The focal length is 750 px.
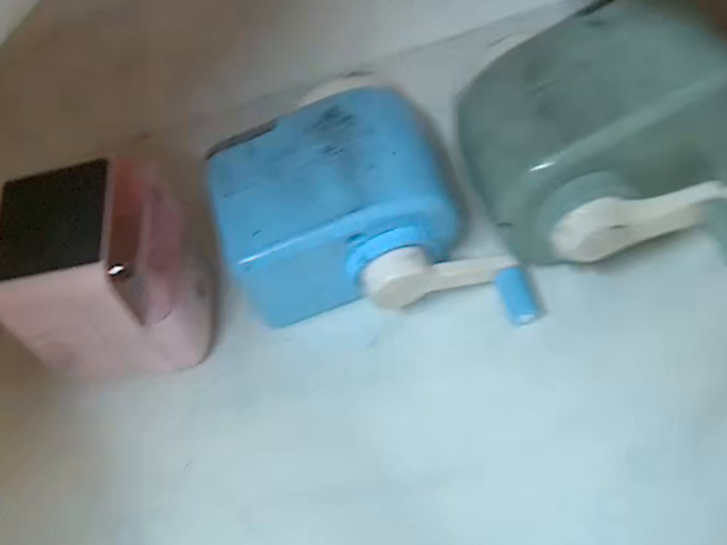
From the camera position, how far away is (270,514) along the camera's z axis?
23.6cm

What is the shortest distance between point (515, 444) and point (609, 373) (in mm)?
35

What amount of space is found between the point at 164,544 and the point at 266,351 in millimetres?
74

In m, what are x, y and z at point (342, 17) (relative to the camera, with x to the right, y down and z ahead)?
(-0.012, -0.096, 0.315)

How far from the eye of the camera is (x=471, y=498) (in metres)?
0.23

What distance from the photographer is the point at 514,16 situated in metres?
0.31

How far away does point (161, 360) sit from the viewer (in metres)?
0.27

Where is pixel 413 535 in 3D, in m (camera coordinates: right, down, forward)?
(0.013, 0.074, 0.225)

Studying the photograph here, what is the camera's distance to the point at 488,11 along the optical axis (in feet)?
1.03

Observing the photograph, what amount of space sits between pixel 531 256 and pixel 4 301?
0.17 meters

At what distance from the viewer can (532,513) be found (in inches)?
8.77

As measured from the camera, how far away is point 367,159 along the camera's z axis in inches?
9.98

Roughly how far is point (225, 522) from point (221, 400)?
44mm

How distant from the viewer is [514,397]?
24.3cm

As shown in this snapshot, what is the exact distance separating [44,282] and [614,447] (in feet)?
0.59

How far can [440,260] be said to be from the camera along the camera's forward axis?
256 millimetres

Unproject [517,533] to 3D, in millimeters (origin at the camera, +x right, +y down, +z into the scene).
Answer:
(42, 71, 220)
